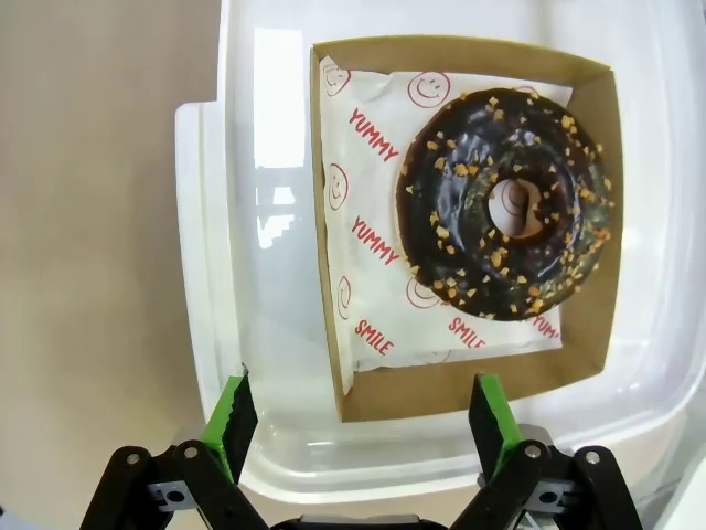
Prompt: The point at [98, 310] is how far from the camera? (Unit: cm) No need to be exact. Answer in a sentence.
Response: The camera sees the point at [98, 310] at a depth of 17 centimetres.

Prompt: Please tell me whether the point at [258, 290] or the point at [231, 415] is farther from the camera. Answer in a sentence.
Response: Of the point at [258, 290] and the point at [231, 415], the camera is farther from the point at [258, 290].

Prompt: how far is it the point at [23, 271] to the point at [258, 290]
(Unit: cm) No need to be exact. Answer in a sentence.
Response: The distance of the point at [23, 271] from the point at [258, 290] is about 14 centimetres.

Prompt: Give an estimate of the distance between the point at [231, 415] and the point at [177, 502]. (Unit: cm) No need to be exact. Answer in a sentence.
Response: distance from the point at [231, 415] to the point at [177, 502] is roughly 3 centimetres

